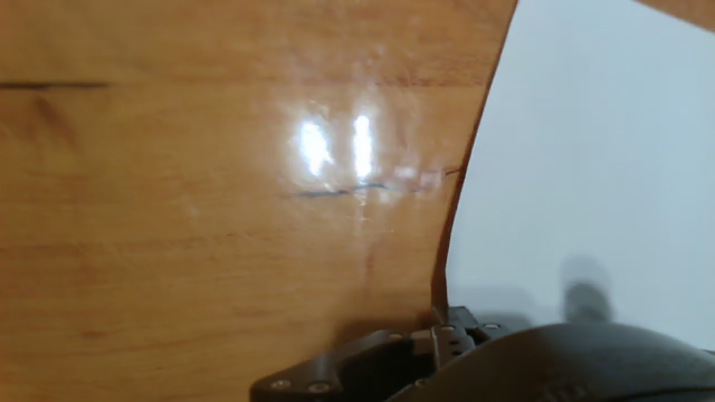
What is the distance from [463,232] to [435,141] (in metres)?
0.05

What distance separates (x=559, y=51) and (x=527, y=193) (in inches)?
3.03

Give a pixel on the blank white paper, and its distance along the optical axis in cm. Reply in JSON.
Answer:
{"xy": [591, 168], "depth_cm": 26.7}

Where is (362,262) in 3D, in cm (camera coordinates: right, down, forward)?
(-0.1, 3.1, 26.3)

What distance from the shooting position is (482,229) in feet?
0.87

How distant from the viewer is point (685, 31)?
0.27m

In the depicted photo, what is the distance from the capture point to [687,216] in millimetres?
268

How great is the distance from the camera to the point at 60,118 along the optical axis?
0.26 metres

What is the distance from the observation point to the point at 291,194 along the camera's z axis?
26.3cm

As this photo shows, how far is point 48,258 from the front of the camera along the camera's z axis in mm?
259

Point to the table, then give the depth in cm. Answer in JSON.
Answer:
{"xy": [223, 191], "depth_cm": 26.2}

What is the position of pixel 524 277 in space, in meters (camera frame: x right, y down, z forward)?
(0.082, 0.038, 0.261)

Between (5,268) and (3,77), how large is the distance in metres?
0.10

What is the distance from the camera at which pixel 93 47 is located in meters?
0.26

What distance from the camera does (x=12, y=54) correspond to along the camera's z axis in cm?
26.1

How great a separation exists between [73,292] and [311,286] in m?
0.12
